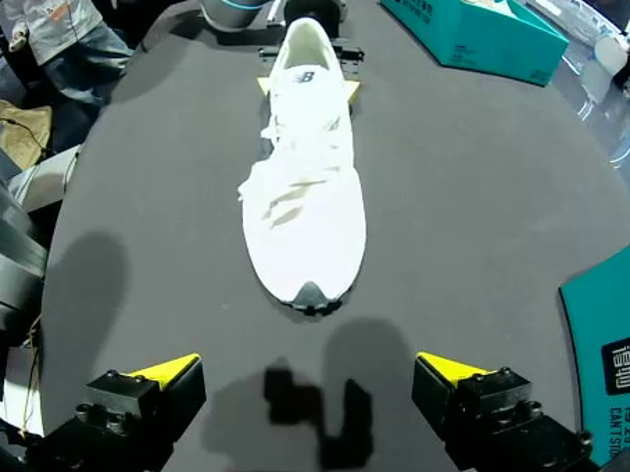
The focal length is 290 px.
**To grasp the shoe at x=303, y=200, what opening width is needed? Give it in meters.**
I'd put it at 0.084 m.

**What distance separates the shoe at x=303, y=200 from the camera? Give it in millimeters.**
209 mm.

